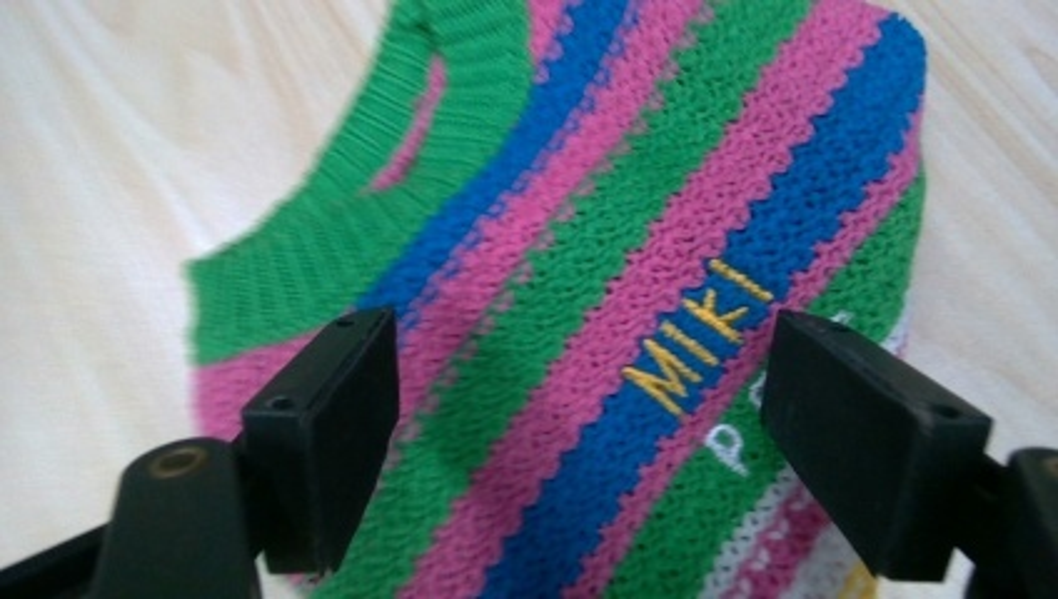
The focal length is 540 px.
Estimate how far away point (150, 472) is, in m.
0.06
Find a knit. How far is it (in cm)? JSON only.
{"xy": [615, 175], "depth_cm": 11.6}
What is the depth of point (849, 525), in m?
0.07
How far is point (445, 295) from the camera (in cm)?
10.4
